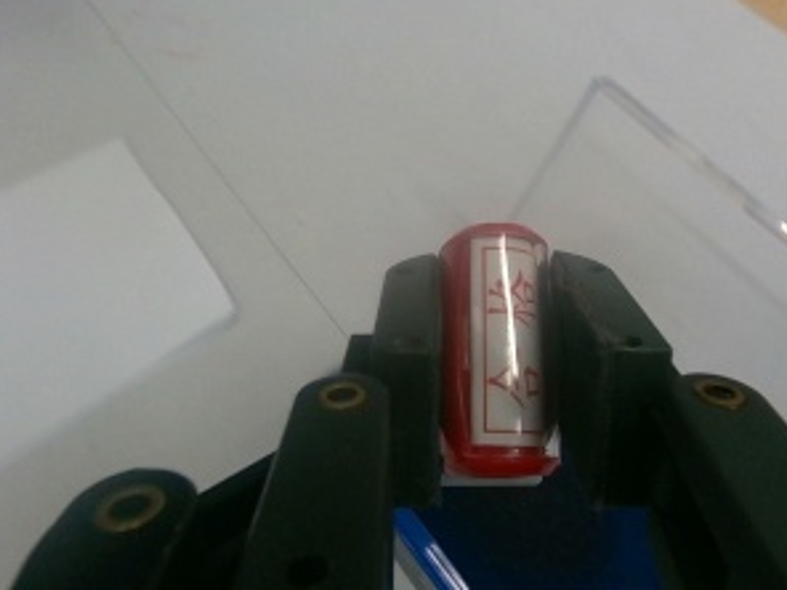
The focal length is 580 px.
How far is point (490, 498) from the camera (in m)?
0.182
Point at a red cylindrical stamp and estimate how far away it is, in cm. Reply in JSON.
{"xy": [493, 256], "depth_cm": 9.5}
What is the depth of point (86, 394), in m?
0.203
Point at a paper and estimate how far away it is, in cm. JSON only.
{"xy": [54, 288], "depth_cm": 22.0}
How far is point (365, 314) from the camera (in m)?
0.225
